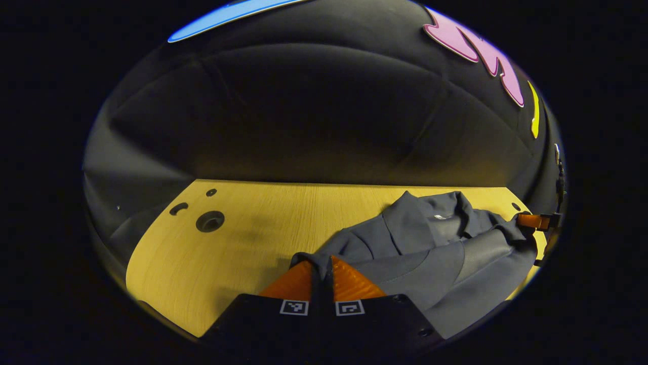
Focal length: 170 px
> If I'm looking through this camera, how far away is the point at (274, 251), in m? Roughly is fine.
0.18 meters.
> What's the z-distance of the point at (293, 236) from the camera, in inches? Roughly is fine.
8 inches.
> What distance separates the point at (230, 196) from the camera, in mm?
265 millimeters.
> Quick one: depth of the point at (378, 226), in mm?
220 millimeters.
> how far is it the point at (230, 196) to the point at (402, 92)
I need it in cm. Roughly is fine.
34 centimeters.
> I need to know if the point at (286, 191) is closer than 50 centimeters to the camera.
Yes.
